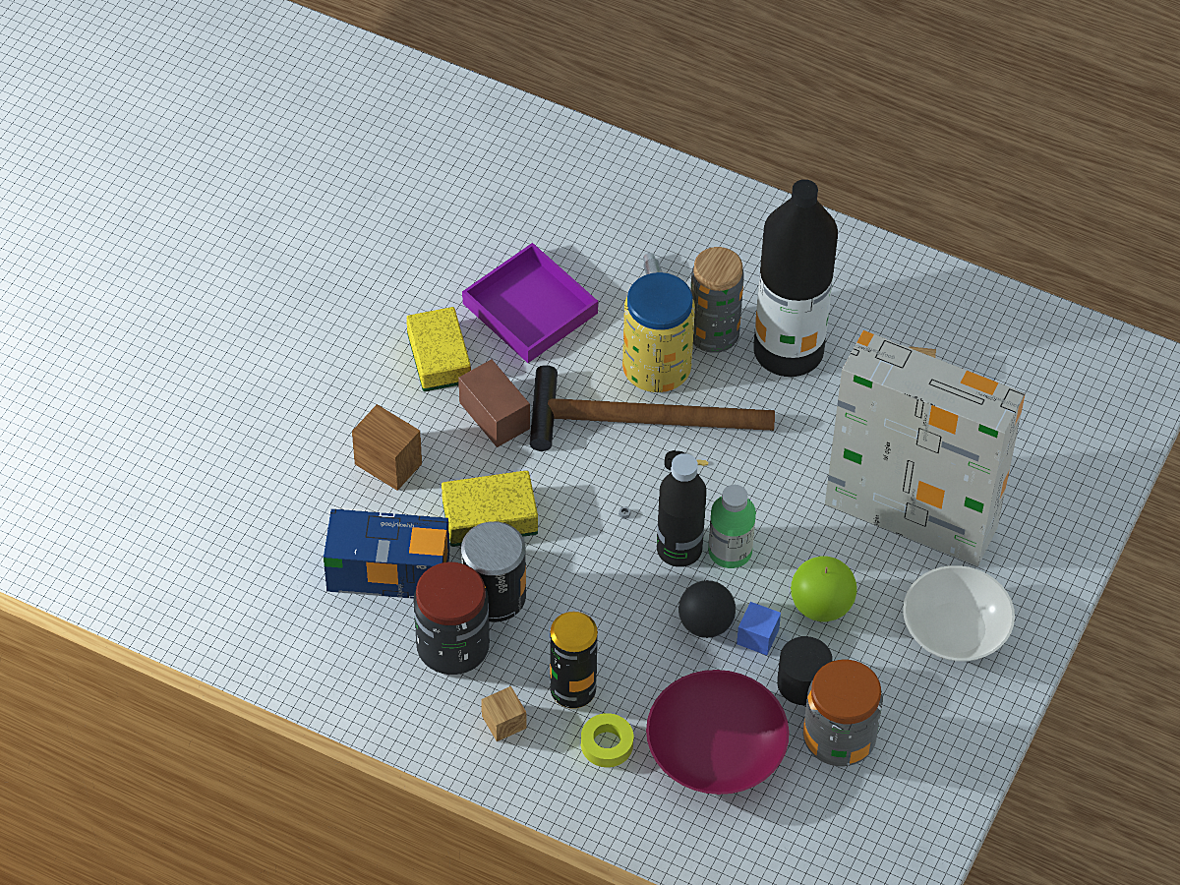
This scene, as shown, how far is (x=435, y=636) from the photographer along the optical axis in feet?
12.175

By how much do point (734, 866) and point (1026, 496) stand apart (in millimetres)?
618

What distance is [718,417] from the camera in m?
3.963

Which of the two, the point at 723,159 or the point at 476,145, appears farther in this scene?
the point at 723,159

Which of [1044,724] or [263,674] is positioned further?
[1044,724]

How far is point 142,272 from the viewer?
4.109 meters

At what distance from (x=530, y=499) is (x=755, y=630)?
0.318m

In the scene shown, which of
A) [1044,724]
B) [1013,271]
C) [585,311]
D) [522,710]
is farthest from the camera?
[1013,271]

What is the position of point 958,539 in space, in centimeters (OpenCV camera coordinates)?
(43.3, 11.4, 384.7)

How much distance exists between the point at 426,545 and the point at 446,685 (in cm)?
16.5

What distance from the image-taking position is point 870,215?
5198 mm

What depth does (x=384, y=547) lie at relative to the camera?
149.18 inches

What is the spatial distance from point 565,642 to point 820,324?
57.1 cm

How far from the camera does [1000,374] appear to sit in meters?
4.034

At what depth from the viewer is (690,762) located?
3.713 metres

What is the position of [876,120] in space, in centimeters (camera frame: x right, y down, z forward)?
(46.6, -52.3, 531.1)

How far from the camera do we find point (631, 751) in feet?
12.215
